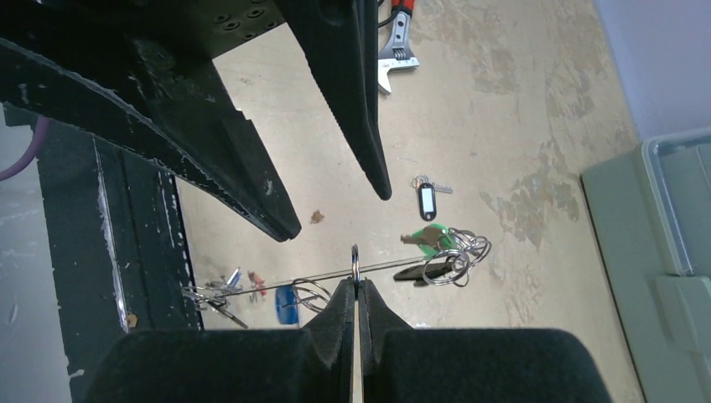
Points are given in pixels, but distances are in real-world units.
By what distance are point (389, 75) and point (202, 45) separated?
377 mm

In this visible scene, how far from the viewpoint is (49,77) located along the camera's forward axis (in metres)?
0.09

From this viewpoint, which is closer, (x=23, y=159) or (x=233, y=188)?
(x=233, y=188)

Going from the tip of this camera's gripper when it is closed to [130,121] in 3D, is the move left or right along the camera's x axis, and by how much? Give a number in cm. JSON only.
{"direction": "left", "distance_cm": 6.3}

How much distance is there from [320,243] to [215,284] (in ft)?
0.39

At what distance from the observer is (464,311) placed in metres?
0.46

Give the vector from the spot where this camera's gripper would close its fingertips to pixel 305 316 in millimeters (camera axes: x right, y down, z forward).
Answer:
(-60, 95, 250)

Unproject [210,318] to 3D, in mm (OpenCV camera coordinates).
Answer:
(-155, 114, 368)

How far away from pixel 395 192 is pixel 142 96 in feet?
1.21

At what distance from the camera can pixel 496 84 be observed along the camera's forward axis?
53.3 cm

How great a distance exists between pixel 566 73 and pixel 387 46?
0.32 metres

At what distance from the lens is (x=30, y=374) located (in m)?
0.31

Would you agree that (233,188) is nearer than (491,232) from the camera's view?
Yes

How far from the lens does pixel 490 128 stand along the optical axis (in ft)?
1.69

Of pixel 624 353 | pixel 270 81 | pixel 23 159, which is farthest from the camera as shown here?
pixel 624 353

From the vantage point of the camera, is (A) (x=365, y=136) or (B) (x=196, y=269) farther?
(B) (x=196, y=269)

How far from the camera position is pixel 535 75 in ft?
1.84

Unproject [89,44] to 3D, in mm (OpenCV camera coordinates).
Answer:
(-68, -41, 90)

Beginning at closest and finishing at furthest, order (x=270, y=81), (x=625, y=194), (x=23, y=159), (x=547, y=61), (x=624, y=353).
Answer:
(x=23, y=159), (x=270, y=81), (x=625, y=194), (x=624, y=353), (x=547, y=61)

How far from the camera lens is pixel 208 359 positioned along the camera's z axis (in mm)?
32

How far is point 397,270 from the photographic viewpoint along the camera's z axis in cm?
43.4

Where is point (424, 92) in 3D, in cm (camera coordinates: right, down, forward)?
(8.4, -15.3, 49.1)

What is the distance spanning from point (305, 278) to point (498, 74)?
405 millimetres

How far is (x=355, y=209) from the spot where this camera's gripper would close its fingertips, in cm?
28.7

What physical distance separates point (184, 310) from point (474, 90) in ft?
1.51

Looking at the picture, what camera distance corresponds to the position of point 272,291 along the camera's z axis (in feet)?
1.28

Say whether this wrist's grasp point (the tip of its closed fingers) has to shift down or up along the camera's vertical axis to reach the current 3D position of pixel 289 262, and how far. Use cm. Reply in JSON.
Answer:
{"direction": "down", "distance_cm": 3.6}
